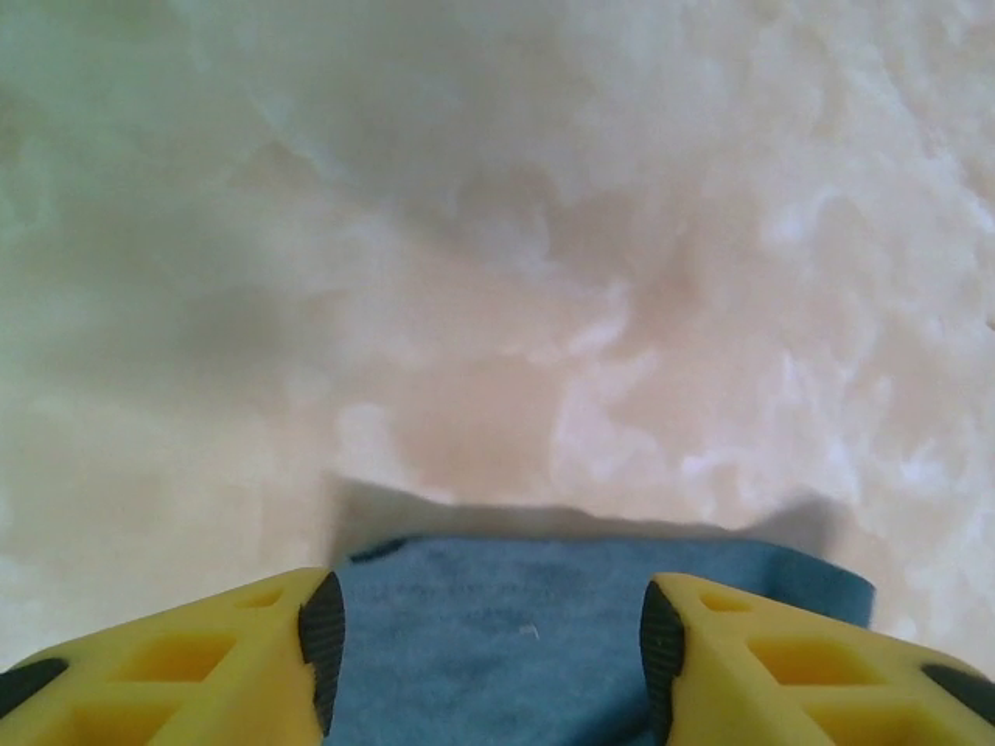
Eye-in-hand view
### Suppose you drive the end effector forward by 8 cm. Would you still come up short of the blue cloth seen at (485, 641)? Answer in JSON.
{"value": false}

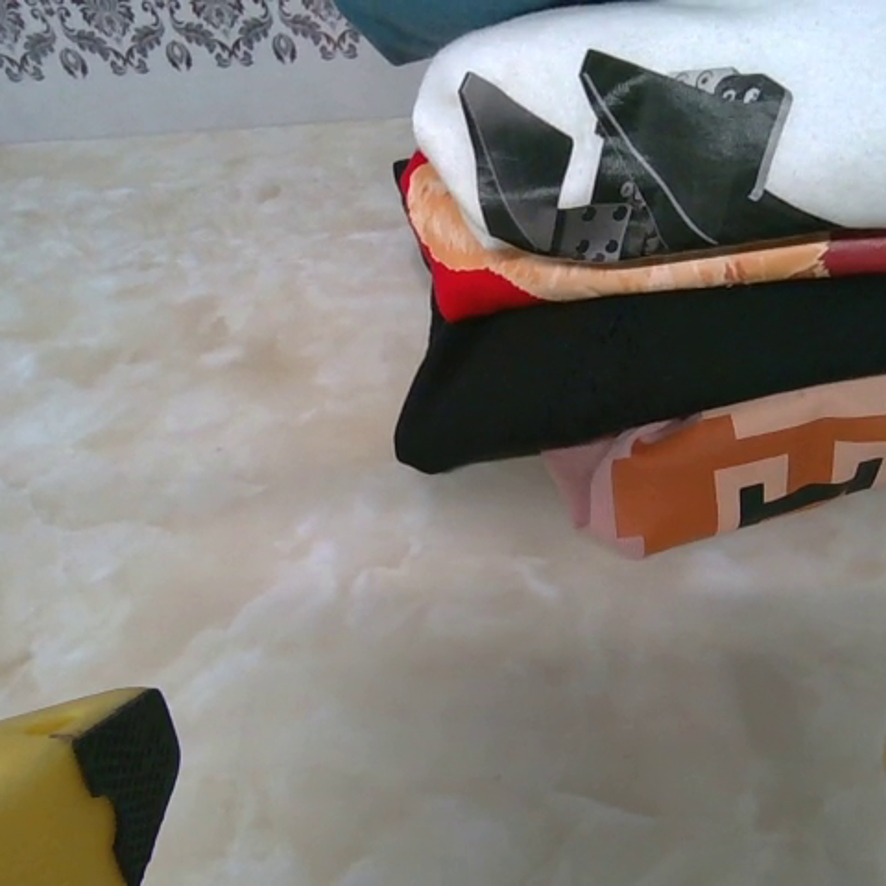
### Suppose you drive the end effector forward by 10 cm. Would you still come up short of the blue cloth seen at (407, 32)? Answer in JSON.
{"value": true}

